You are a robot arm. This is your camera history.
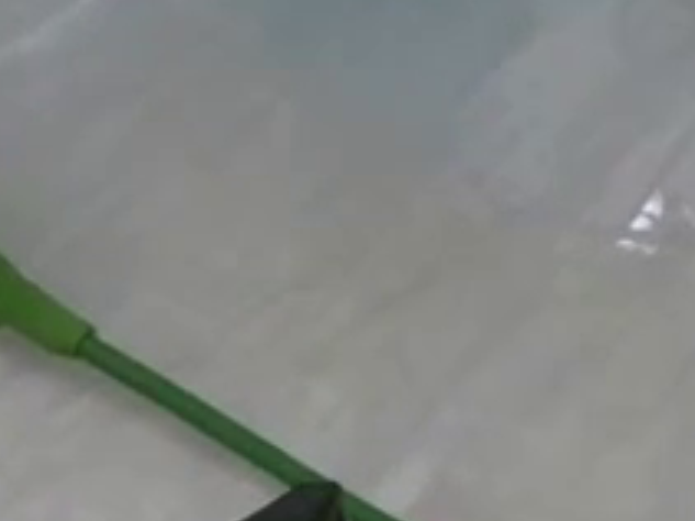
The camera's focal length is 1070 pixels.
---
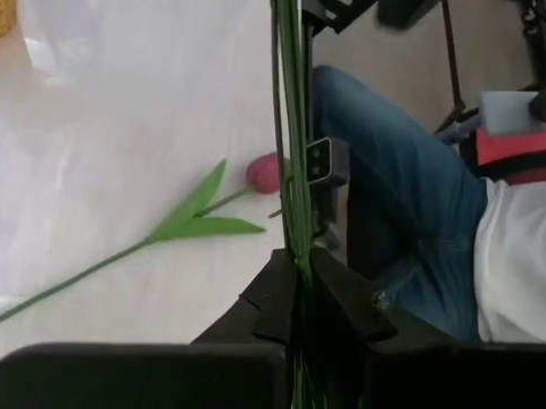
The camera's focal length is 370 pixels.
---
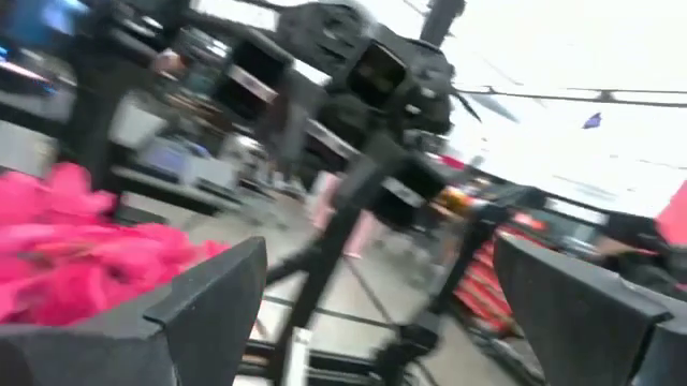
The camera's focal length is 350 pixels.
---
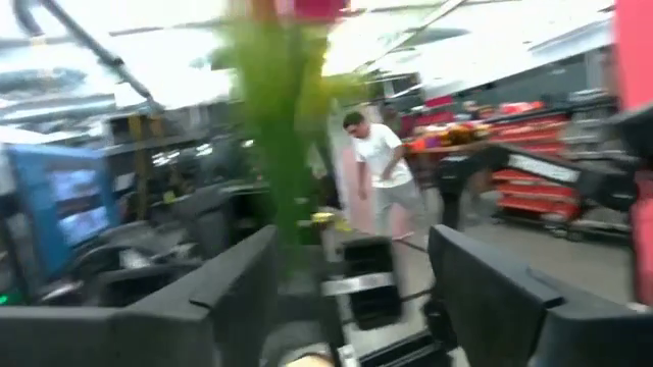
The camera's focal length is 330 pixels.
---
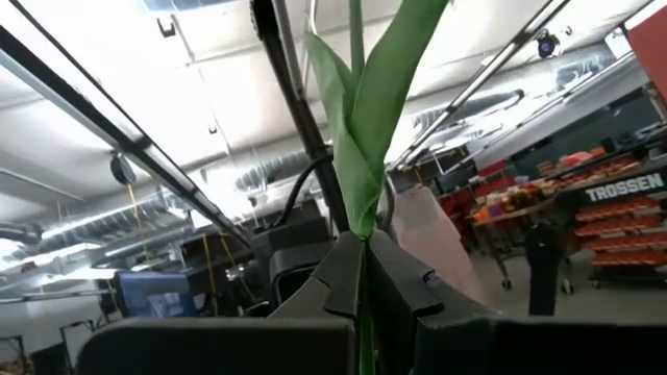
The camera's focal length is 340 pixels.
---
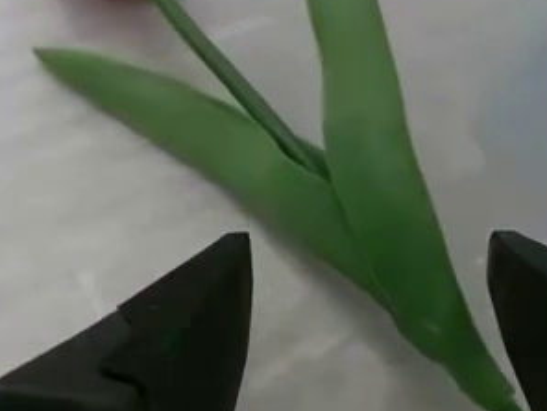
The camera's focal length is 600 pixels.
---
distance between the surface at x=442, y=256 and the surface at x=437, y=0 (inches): 4
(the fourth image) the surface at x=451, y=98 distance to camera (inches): 213
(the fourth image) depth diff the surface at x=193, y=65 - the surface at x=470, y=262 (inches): 155
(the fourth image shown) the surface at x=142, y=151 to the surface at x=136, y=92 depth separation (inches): 62
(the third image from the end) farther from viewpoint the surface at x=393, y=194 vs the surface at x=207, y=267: surface at x=393, y=194
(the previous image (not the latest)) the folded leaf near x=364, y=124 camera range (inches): 4
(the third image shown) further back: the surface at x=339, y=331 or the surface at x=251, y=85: surface at x=339, y=331
